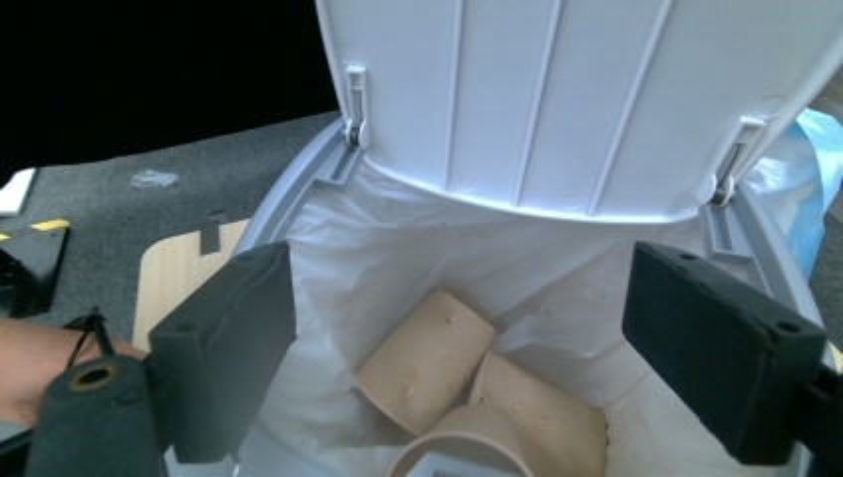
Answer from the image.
A gripper sweeps horizontally across the image from the left edge to the right edge. Which does it pass first, the lid or the paper cup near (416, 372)?
=> the paper cup
Is the sign of range_to(the paper cup) minus range_to(the lid) negative or positive?
=> positive
Moving the paper cup only sideways to close the gap with the lid, does it go left or right?
=> right
If you convert top-origin pixel y to y-up coordinates using y' = height - y, which has the smaller y', the paper cup or the lid?
=> the paper cup
With one ping from a sonar on the camera, would it pick up the echo off the paper cup before the one off the lid?
=> no
